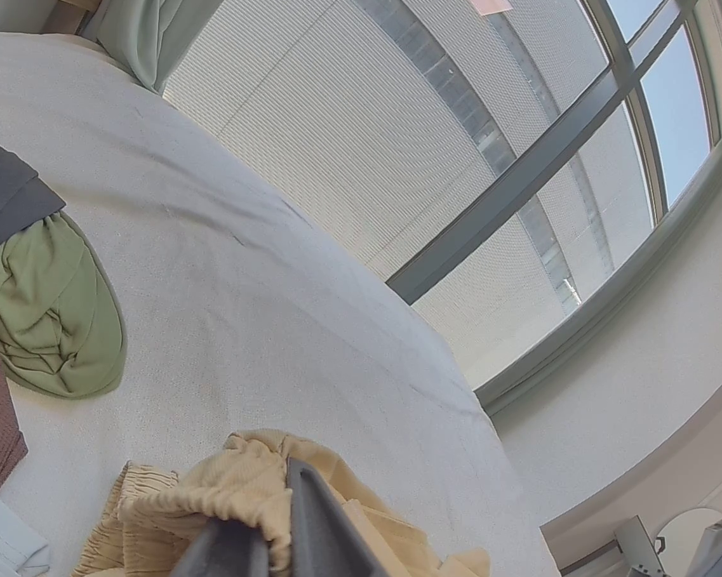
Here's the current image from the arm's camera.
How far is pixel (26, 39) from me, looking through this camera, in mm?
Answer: 335 mm
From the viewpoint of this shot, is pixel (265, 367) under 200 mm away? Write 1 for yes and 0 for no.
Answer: 0
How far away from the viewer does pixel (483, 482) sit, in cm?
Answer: 69.6 cm
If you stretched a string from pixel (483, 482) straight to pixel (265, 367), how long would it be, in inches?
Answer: 25.1 in
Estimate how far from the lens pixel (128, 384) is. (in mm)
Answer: 194 mm
